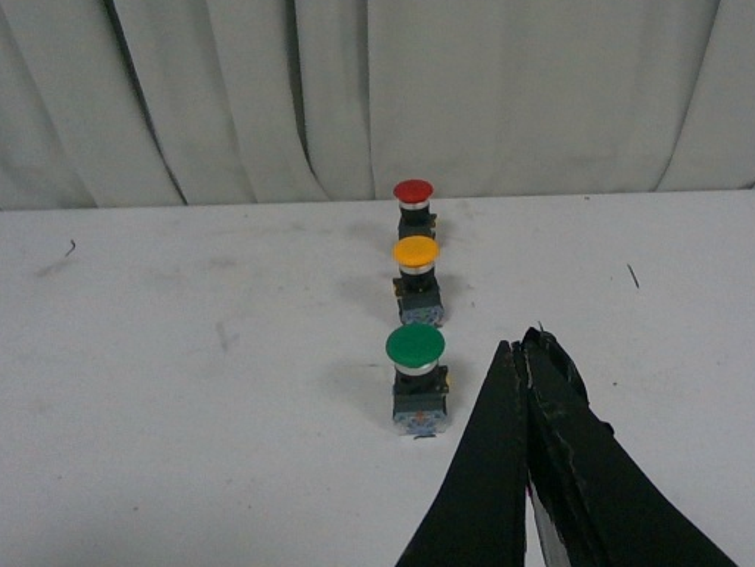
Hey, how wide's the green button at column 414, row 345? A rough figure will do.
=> 37 mm
